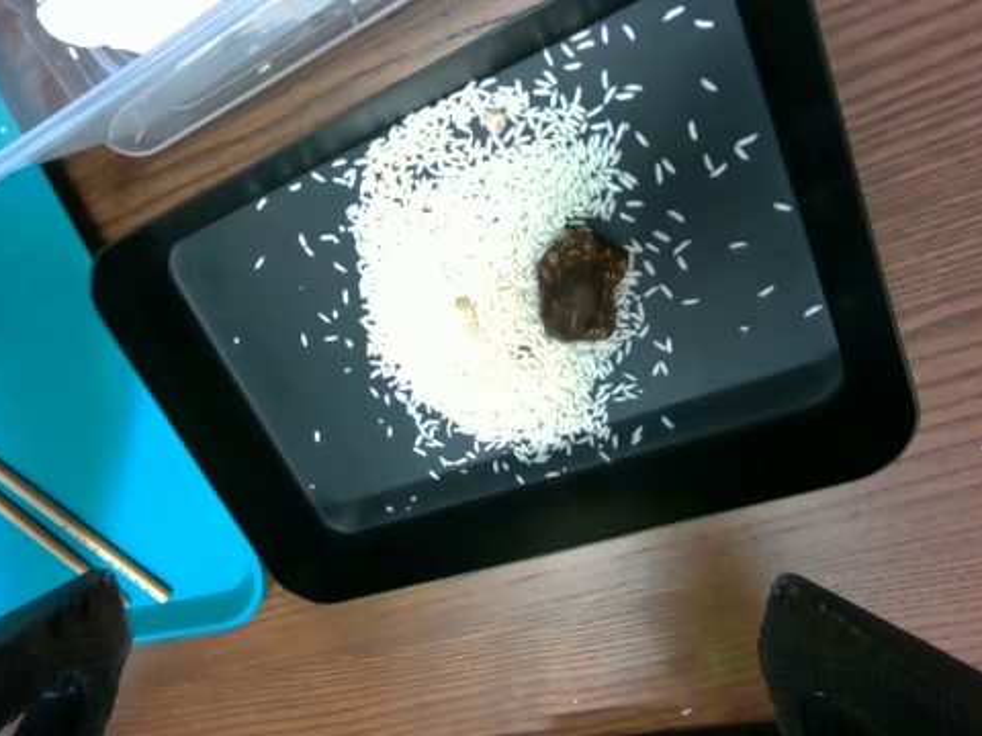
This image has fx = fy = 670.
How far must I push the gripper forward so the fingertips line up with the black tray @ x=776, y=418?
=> 16.5 centimeters
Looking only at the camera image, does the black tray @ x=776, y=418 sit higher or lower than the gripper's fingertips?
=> Higher
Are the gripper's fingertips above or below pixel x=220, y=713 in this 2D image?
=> Above
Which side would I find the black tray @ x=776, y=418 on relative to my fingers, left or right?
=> Right
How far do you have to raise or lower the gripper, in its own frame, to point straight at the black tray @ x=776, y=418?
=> Down 6.0 centimeters
